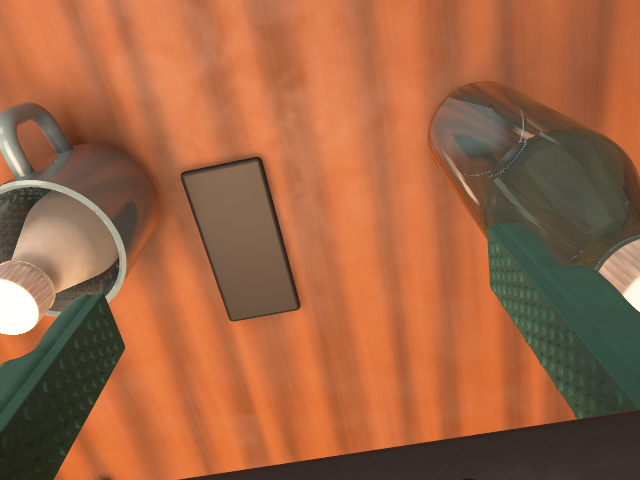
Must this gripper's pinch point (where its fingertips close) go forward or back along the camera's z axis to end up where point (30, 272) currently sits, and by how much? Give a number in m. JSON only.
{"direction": "forward", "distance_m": 0.113}

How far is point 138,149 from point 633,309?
0.333m

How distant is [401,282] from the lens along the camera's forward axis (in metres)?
0.412

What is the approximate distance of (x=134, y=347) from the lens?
43.8cm

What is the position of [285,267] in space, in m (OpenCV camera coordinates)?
(-0.026, 0.021, 0.396)

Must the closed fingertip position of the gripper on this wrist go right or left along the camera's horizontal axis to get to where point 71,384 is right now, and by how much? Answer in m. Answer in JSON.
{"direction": "left", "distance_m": 0.054}

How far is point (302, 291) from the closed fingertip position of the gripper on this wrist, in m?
0.264

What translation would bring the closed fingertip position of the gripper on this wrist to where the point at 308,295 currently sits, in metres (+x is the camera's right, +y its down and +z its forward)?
(-0.003, 0.030, 0.265)

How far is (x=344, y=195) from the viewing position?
379mm

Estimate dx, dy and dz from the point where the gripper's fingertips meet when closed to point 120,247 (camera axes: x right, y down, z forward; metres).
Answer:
(-0.109, -0.010, 0.149)

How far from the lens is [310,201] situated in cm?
38.1

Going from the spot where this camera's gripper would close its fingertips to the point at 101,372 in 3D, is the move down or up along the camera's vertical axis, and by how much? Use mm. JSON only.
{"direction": "down", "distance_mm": 22}

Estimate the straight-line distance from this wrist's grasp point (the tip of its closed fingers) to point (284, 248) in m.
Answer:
0.240

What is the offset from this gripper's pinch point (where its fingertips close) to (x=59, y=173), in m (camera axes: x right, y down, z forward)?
(-0.143, -0.053, 0.146)

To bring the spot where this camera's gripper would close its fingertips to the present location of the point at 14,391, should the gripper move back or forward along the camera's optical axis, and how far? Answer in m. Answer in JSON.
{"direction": "back", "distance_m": 0.041}

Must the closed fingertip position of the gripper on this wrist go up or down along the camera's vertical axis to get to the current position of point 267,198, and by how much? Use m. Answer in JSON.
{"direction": "up", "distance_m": 0.044}

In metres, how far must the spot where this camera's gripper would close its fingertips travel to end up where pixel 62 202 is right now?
0.224

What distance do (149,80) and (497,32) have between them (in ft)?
0.750

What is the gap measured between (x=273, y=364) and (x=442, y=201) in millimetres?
200

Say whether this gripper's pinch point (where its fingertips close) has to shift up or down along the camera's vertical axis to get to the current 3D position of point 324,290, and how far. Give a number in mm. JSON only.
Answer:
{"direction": "down", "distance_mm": 26}
